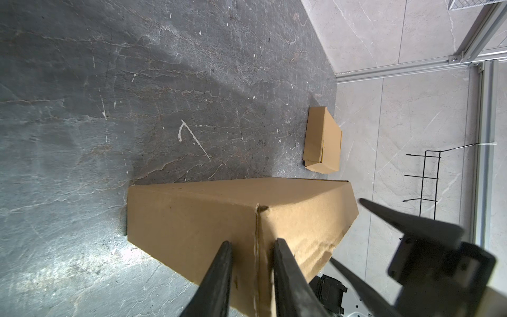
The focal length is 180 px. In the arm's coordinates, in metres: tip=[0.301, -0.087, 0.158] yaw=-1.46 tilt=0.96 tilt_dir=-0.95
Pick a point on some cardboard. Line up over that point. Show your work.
Cardboard: pixel (182, 218)
Going straight down, the gripper lands at: (138, 196)
Error right in the picture ≈ -0.008 m, after correcting for the viewing angle (in raw pixels, the point is right of the landing spot)
Error up in the picture ≈ 0.006 m, after correcting for the viewing angle (in raw pixels, the point is below the landing spot)
Picture right, in the arm's axes = (cos(yaw), sin(yaw)) = (cos(-1.46), sin(-1.46)) = (0.111, -0.994)
Picture up, in the arm's axes = (-sin(yaw), cos(yaw)) = (0.994, 0.111)
Move = error right * picture right + error up * picture up = -0.008 * (0.111, -0.994) + 0.006 * (0.994, 0.111) = (0.005, 0.009) m
New position = tip + move = (0.301, -0.087) + (0.005, 0.009) = (0.306, -0.078) m
Distance to move = sqrt(0.005^2 + 0.009^2) = 0.010 m
Lined up before the move (within 0.02 m)? 0.010 < 0.02, so yes
